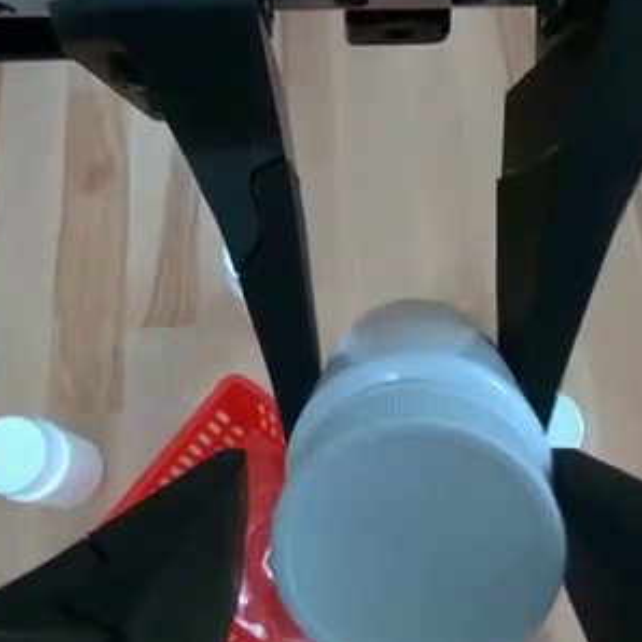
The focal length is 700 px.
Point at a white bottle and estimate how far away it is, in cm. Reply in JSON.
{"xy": [33, 459], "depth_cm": 31.8}
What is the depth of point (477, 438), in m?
0.082
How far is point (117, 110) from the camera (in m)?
0.449
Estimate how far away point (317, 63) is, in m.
0.455
